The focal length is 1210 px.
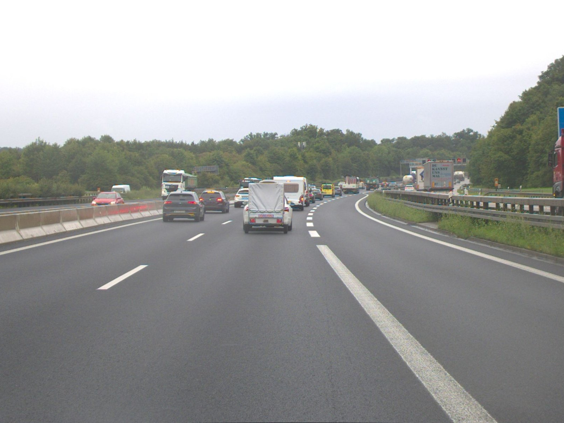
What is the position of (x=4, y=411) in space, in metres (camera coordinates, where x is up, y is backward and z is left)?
(-1.38, -8.40, 1.93)

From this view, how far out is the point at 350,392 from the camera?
30.2 feet

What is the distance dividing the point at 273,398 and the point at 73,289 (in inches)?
421

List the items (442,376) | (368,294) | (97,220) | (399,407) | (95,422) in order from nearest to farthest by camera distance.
1. (95,422)
2. (399,407)
3. (442,376)
4. (368,294)
5. (97,220)

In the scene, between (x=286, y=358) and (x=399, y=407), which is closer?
(x=399, y=407)

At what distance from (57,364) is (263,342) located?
2436 millimetres

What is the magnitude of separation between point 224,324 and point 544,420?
20.1 ft

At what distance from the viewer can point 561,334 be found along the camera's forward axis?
12.8m

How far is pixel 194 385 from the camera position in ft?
31.0

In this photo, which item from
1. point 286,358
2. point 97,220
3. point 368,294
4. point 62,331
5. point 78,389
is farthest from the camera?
point 97,220

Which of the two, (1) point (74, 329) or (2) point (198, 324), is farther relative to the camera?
(2) point (198, 324)

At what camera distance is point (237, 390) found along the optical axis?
9.25 meters

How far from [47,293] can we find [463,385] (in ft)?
31.5

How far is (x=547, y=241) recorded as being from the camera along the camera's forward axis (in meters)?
29.4

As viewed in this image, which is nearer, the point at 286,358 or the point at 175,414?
the point at 175,414

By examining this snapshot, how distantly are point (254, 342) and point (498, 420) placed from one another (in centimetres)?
433

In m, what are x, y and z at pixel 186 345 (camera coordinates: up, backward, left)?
(-1.31, -11.82, 0.94)

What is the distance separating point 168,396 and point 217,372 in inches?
48.9

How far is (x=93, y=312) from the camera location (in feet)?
50.7

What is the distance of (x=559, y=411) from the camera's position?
334 inches

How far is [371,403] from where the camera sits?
880 centimetres

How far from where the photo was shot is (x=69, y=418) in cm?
819

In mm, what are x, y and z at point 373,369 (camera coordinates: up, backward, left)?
(-1349, -10367, -786)
